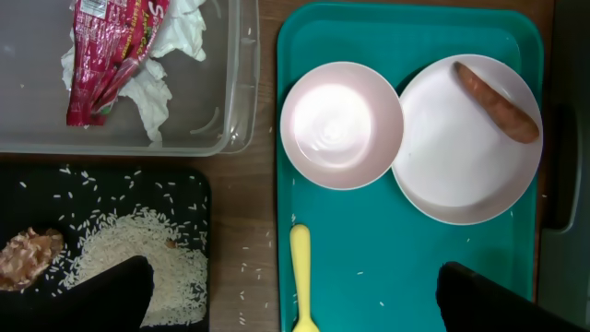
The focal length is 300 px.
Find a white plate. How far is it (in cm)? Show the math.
Position in the image: (466, 157)
Endpoints: (459, 224), (478, 54)
Span in the image = sqrt((478 - 459)^2 + (224 - 54)^2) = 171 px
Real span ≈ 18.9 cm
Depth = focal length * real span / span in the image = 300 * 18.9 / 171 = 33.2 cm
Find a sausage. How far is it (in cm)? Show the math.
Position in the image: (499, 104)
Endpoints: (459, 79), (535, 139)
Span in the image = sqrt((535 - 459)^2 + (139 - 79)^2) = 97 px
Real span ≈ 10.8 cm
Depth = focal length * real span / span in the image = 300 * 10.8 / 97 = 33.4 cm
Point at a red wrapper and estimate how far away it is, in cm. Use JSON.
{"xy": [119, 55], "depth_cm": 24.9}
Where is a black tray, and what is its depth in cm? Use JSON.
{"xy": [194, 185], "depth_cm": 31.2}
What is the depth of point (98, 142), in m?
0.295
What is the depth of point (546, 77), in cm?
35.6
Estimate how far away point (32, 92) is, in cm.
28.6
